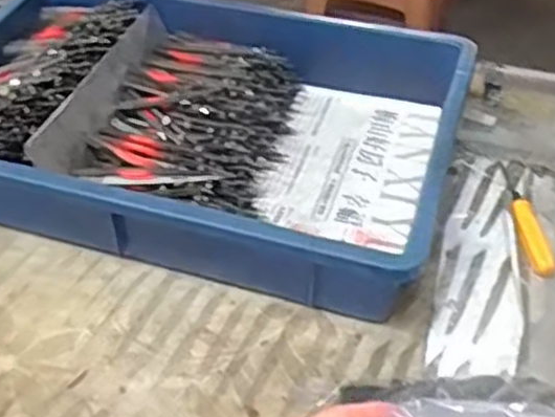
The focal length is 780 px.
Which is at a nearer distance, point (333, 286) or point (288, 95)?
point (333, 286)

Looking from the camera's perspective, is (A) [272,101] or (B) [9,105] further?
(A) [272,101]

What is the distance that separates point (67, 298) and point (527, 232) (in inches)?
13.58

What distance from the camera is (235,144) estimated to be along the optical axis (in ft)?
2.032

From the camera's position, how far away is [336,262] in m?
0.505

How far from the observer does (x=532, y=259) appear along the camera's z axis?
1.917 ft

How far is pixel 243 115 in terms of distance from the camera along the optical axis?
633mm

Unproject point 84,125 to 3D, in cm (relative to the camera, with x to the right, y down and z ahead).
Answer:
(-15.0, -6.5, 59.9)

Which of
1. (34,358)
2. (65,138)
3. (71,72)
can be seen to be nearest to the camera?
(34,358)

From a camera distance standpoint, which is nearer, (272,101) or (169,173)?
(169,173)

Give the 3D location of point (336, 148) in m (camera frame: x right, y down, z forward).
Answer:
(0.051, -0.052, 0.686)

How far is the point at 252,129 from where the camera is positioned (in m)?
0.644

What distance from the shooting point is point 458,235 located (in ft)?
2.033

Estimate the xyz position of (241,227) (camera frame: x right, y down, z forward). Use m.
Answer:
(-0.024, 0.013, 0.520)

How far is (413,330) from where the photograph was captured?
54.8 cm

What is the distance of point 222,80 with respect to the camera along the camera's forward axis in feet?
2.092

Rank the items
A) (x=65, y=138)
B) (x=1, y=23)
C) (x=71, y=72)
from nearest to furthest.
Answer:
(x=65, y=138), (x=71, y=72), (x=1, y=23)

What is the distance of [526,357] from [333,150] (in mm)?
241

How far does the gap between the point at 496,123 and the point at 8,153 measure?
429 millimetres

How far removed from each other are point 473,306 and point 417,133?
19.0 cm

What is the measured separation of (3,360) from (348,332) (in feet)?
0.764

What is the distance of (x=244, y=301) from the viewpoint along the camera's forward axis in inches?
22.30

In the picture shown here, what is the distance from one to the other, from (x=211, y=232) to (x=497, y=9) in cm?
193.7
